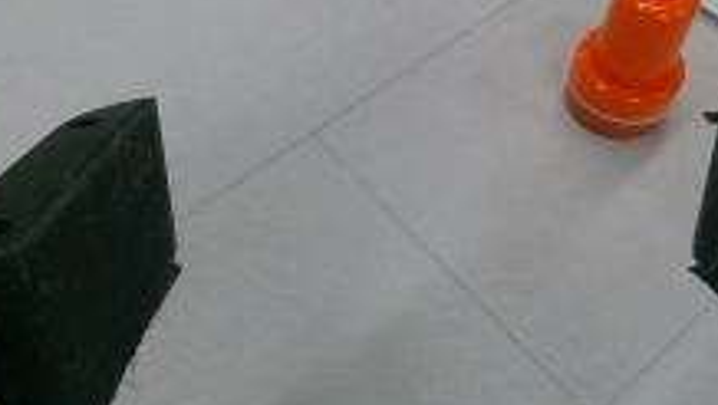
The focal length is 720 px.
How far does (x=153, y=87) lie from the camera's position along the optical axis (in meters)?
0.181

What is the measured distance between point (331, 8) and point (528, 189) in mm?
75

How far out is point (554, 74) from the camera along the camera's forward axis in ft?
0.591

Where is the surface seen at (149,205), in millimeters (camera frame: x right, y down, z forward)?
(-29, 0, 100)

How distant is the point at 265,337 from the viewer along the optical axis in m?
0.146

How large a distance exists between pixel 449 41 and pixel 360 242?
6.4 cm

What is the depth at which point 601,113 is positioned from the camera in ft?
0.542

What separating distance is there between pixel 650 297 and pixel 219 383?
9.0 cm

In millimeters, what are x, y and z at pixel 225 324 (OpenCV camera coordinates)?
(-27, 25, 147)

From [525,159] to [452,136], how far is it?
1.8 centimetres

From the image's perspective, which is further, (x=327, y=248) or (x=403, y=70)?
(x=403, y=70)

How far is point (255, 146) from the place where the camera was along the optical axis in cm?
17.1

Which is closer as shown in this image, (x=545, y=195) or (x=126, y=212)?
(x=126, y=212)

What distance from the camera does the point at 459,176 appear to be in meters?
0.165

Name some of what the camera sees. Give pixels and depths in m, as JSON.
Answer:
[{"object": "orange stamp", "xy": [634, 51], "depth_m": 0.153}]

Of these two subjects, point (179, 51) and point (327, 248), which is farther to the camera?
point (179, 51)

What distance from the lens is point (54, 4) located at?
0.198m

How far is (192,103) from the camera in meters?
0.178
